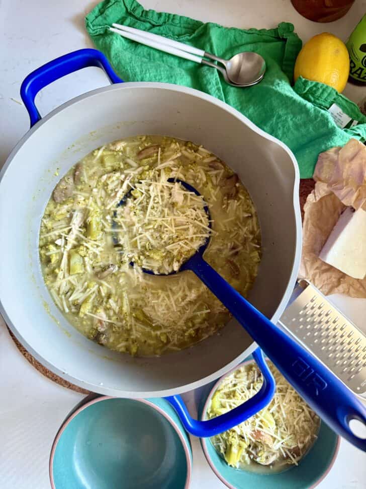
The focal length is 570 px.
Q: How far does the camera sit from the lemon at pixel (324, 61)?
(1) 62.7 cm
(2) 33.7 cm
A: 1
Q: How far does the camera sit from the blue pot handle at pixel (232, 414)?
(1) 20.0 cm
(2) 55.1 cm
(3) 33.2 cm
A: 2
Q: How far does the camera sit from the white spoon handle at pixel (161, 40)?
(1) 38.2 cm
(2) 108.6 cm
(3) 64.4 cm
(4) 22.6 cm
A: 3
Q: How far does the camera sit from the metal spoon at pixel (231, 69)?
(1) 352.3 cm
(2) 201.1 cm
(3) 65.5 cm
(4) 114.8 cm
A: 3
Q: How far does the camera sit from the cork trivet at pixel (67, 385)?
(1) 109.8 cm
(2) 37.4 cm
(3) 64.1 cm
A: 3
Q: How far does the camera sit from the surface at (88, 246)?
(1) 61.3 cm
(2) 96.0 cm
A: 1
